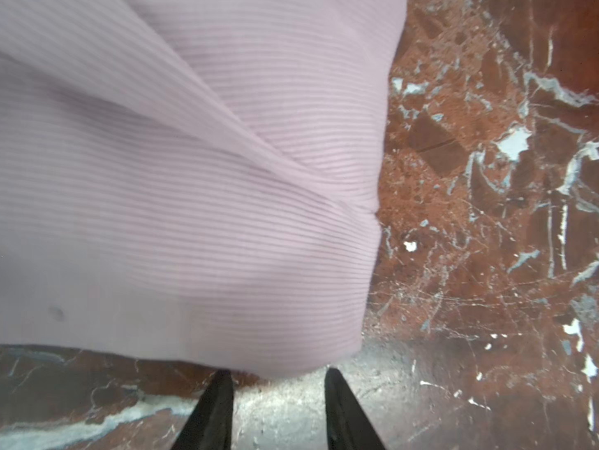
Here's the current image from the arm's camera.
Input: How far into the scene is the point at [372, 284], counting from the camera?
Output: 134 mm
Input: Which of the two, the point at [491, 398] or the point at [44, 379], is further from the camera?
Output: the point at [491, 398]
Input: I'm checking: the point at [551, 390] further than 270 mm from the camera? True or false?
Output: false
